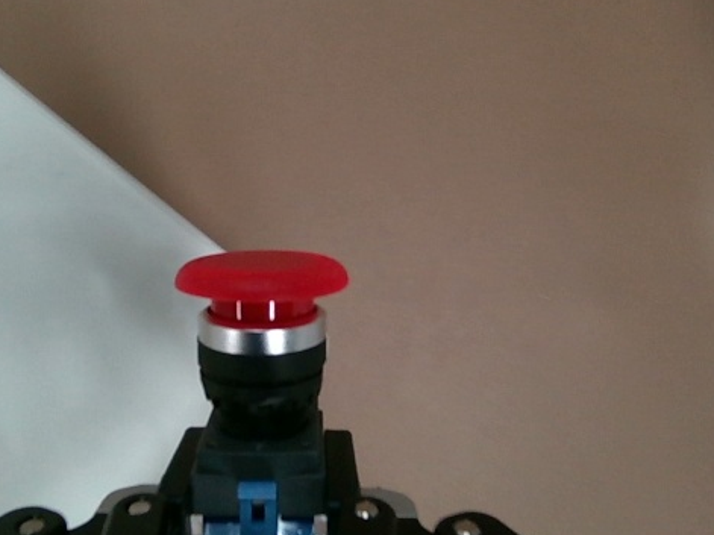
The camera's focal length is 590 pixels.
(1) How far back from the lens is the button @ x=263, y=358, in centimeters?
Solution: The camera is 12.6 centimeters from the button @ x=263, y=358.
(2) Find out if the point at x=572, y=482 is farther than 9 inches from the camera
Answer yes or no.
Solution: yes
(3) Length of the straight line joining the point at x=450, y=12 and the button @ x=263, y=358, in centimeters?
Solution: Close to 40.1 centimeters.
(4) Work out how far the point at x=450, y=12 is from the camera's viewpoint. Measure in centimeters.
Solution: Looks like 45.2 centimeters.
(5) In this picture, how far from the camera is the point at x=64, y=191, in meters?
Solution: I'd say 0.282 meters.
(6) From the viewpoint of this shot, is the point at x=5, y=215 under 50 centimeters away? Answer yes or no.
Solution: yes
